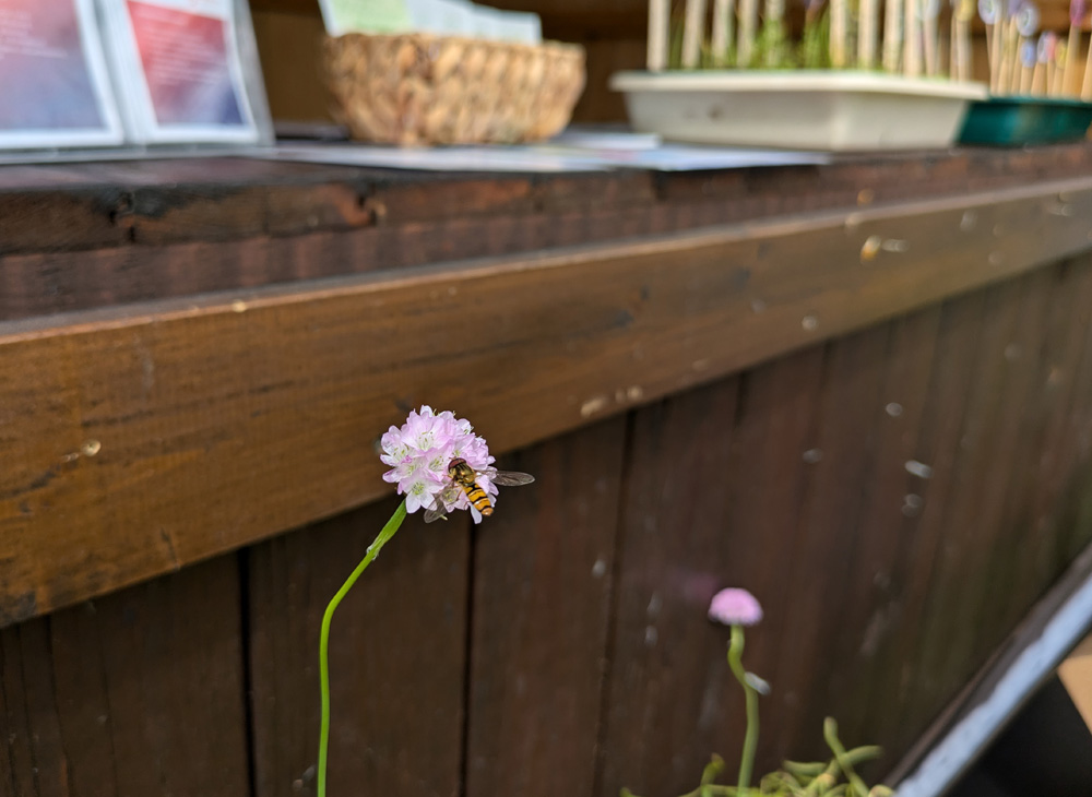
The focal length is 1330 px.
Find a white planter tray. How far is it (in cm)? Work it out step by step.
Location: (797, 109)
Opposite edges: (610, 86), (984, 96)
Size in pixels = √((984 − 610)² + (96 − 86)²) = 374 px
Physical size ≈ 34.8 cm
Distance = focal length × physical size ÷ size in pixels = 1330 × 34.8 ÷ 374 = 123.8 cm
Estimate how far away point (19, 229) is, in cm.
67.0
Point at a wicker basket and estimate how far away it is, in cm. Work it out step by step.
Location: (452, 87)
Opposite edges: (328, 83), (579, 92)
Size in pixels = √((579 − 328)² + (92 − 83)²) = 251 px
Physical size ≈ 19.1 cm
Distance = focal length × physical size ÷ size in pixels = 1330 × 19.1 ÷ 251 = 101.2 cm
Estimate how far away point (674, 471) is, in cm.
105.3
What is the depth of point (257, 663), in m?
0.805
